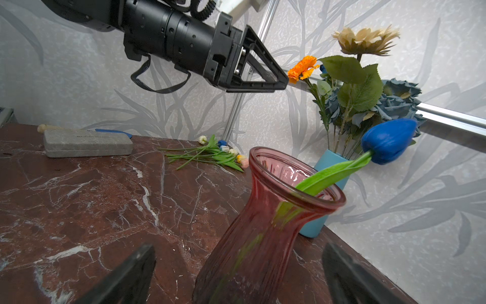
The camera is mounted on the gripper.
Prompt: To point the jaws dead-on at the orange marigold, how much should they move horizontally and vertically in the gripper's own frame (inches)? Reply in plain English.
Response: 7 in to the right and 3 in up to line up with the orange marigold.

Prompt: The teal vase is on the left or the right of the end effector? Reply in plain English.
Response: Right, judging by the image.

